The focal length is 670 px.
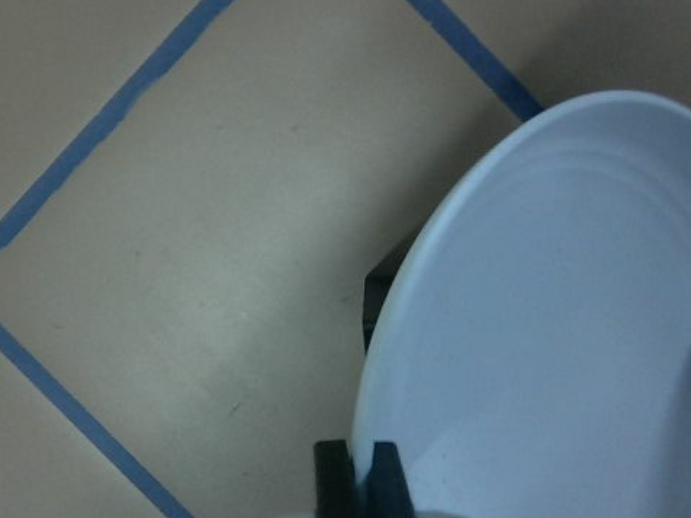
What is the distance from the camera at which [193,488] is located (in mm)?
308

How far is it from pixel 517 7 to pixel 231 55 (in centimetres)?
11.6

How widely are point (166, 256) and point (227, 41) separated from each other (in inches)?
3.75

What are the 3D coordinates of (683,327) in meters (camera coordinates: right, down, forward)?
(0.120, 0.024, 0.249)

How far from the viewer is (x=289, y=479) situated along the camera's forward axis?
12.01 inches

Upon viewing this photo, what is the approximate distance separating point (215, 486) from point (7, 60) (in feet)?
0.69

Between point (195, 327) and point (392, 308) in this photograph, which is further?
point (195, 327)

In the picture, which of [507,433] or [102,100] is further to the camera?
[102,100]

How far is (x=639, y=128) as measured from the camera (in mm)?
209

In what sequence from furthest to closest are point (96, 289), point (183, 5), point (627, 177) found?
point (96, 289)
point (183, 5)
point (627, 177)

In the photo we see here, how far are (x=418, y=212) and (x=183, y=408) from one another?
0.14 m

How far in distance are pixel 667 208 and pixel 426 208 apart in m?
0.09

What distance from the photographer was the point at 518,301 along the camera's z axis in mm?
216

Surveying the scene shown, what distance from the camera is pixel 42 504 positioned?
31.4cm

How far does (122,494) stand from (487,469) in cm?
17.9

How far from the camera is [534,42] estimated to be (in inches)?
10.63

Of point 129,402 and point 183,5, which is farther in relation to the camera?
point 129,402

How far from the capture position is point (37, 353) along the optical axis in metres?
0.30

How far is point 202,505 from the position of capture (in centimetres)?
30.9

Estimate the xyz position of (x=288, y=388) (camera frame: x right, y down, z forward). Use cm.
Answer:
(-2.5, 5.7, 29.8)

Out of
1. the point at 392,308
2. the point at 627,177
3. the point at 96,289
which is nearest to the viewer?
the point at 392,308

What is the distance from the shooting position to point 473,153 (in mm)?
278

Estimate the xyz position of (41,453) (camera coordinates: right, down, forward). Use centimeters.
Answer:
(-14.2, 9.1, 30.9)
